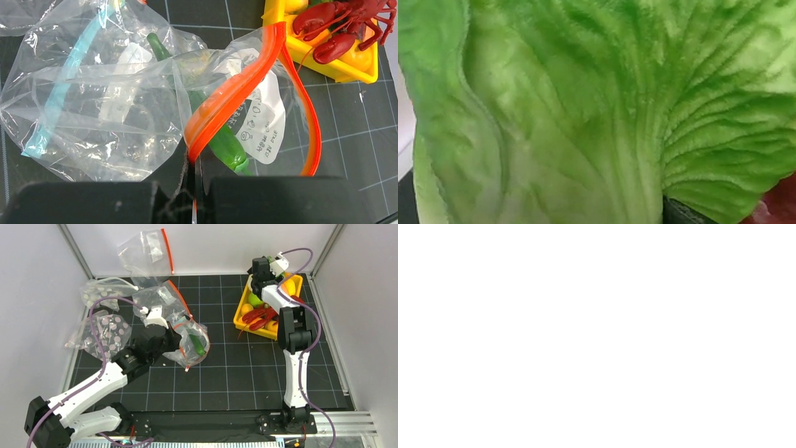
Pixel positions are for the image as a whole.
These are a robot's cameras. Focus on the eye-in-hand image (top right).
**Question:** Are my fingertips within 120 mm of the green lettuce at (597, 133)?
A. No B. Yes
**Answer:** B. Yes

